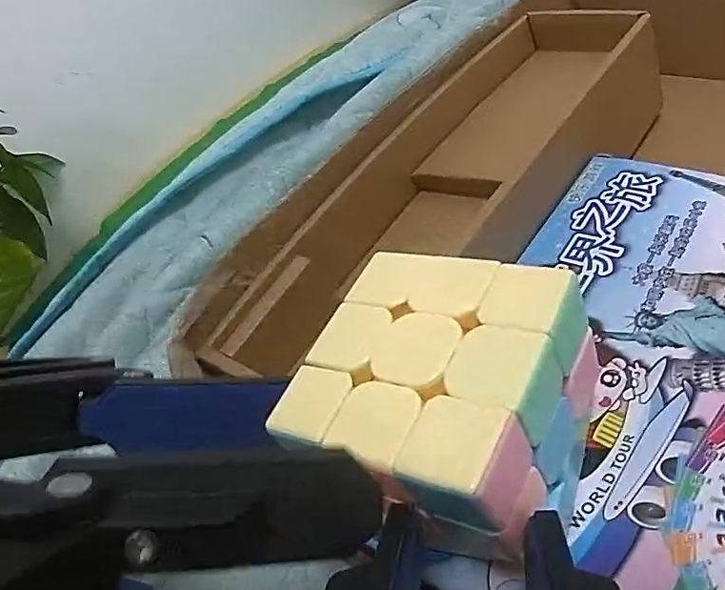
Ranking the spot at [674, 103] and the spot at [179, 90] by depth, the farther comes out as the spot at [179, 90].
The distance separating the spot at [651, 307] and the spot at [627, 466] is roughly 5.9 cm.
Measured from the camera, the spot at [690, 242] is 18.6 cm away.
